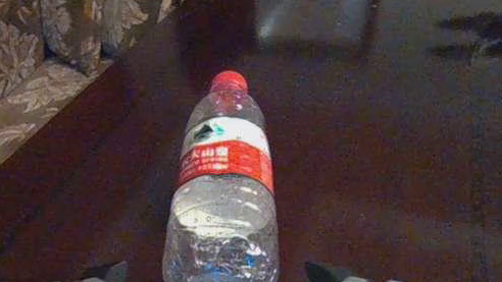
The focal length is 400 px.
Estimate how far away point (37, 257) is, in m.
0.288
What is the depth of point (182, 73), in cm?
45.4
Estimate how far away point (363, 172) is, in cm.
31.1
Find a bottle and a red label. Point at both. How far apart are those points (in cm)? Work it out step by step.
Bottle: at (220, 255), depth ≈ 20.2 cm
Red label: at (230, 156), depth ≈ 24.1 cm
Difference across the image ≈ 5.2 cm
Depth difference = 24.1 - 20.2 = 3.9 cm
Straight-line distance = √(difference across the image² + depth difference²) = √(5.2² + 3.9²) = 6.5 cm
